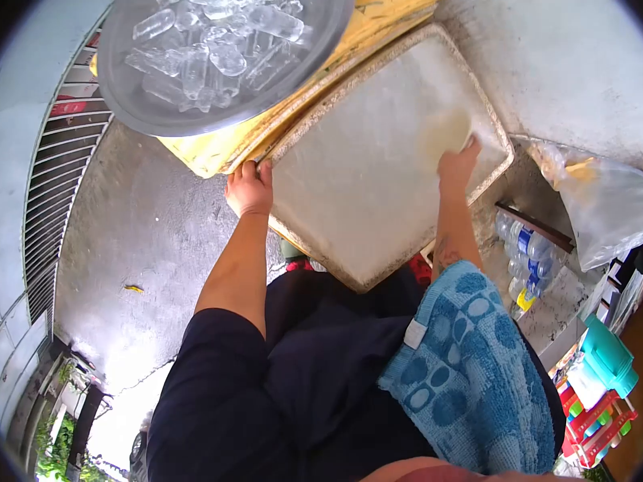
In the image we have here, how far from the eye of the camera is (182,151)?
325 mm

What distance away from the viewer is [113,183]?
0.789 meters

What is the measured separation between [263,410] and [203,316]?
13.6 cm

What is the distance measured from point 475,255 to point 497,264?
1.105 metres

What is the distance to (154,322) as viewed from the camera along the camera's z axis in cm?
126.4

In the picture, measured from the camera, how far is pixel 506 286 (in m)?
1.212

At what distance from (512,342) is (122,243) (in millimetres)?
1395

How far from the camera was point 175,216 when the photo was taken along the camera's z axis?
952mm

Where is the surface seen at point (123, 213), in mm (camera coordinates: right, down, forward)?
(-932, -135, 876)

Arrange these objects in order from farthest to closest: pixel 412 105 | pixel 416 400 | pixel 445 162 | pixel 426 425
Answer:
pixel 412 105 → pixel 445 162 → pixel 416 400 → pixel 426 425

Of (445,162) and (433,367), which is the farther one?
(445,162)

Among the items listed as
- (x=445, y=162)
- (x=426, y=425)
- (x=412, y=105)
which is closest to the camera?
(x=426, y=425)

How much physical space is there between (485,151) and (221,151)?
597 millimetres

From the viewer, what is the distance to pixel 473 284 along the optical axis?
0.179m

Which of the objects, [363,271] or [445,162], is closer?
[445,162]

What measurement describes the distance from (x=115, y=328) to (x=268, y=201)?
1.833 meters

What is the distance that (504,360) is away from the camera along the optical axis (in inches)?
4.67

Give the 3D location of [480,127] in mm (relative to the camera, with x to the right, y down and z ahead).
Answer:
(407, -297, 490)

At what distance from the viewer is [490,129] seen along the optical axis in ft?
1.493

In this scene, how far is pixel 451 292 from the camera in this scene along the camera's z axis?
0.617 ft

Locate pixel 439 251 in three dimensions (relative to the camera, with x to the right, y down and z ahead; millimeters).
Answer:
(191, 17, 370)

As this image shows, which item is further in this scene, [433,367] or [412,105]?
[412,105]

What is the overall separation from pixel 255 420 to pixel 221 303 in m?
0.155
